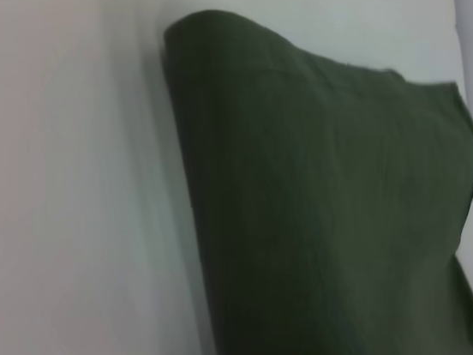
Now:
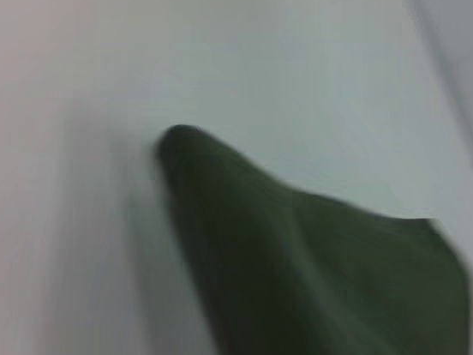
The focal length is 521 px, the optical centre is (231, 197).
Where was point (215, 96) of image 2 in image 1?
out of view
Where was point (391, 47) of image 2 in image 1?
out of view
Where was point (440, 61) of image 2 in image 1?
out of view
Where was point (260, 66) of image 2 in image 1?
out of view
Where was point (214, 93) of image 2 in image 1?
out of view
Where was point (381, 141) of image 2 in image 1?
out of view
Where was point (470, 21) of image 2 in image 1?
out of view
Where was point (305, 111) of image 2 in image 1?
out of view
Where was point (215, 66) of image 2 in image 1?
out of view
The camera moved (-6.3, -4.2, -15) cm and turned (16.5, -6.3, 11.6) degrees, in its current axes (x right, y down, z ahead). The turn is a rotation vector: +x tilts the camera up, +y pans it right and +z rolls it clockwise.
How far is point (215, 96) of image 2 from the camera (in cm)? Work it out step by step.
Same point in image 1: out of view, so can't triangulate
Depth by eye ≈ 34.2 cm
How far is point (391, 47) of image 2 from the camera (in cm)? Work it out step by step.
Same point in image 1: out of view, so can't triangulate
Depth by eye ≈ 75.3 cm
